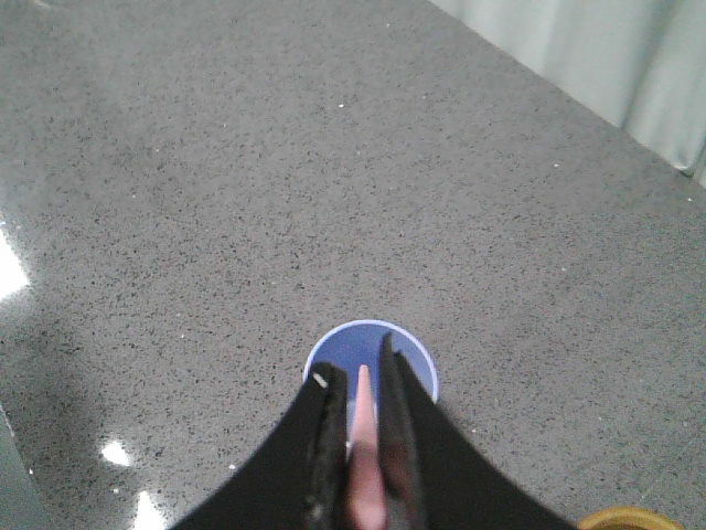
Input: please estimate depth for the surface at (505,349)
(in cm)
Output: 44.7 cm or so.
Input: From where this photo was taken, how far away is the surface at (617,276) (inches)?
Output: It's 19.5 in away.
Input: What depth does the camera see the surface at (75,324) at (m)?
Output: I'd say 0.439 m.
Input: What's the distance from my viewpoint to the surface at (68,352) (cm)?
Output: Approximately 42.6 cm.
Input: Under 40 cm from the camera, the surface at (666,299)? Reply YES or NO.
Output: NO.
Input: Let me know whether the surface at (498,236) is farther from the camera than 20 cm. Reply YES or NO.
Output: YES.
